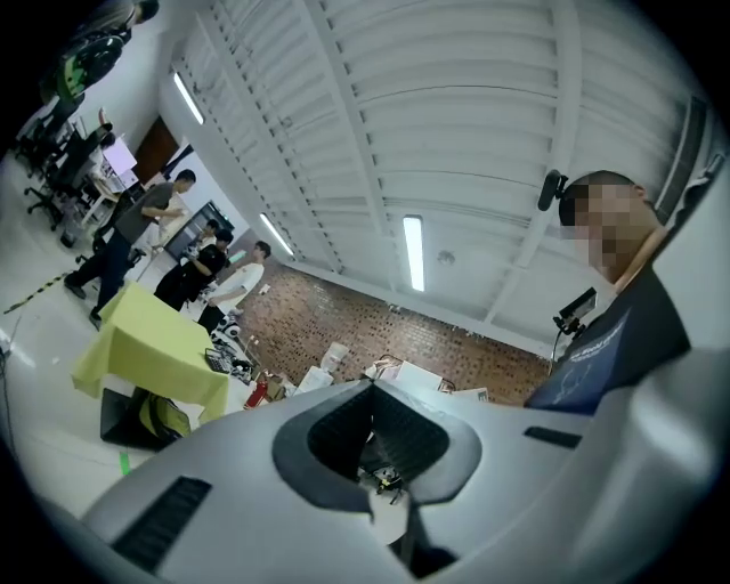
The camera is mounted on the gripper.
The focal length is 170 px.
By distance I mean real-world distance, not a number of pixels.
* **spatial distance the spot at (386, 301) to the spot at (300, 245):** 2.73 m
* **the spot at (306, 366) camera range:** 2.81 m
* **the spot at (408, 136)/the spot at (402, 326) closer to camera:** the spot at (408, 136)
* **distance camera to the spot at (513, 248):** 1.55 m
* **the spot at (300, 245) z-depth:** 4.22 m
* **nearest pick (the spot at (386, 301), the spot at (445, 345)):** the spot at (445, 345)
